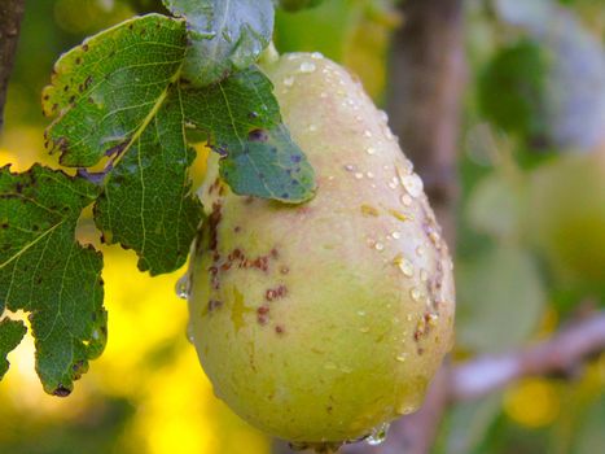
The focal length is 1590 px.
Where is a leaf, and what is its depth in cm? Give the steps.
Pixel: (132, 136)
Endpoints: (112, 30), (158, 271)
Span in the image = √((158 - 112)² + (271 - 30)²) = 245 px
Real span ≈ 5.5 cm
Depth = focal length × real span / span in the image = 1590 × 5.5 / 245 = 35.7 cm
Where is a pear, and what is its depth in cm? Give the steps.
Pixel: (325, 275)
Endpoints: (314, 442), (337, 65)
Span in the image = √((337 - 314)² + (442 - 65)²) = 378 px
Real span ≈ 8.5 cm
Depth = focal length × real span / span in the image = 1590 × 8.5 / 378 = 35.8 cm
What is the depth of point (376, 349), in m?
0.354
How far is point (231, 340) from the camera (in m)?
0.359
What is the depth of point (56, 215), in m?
0.363
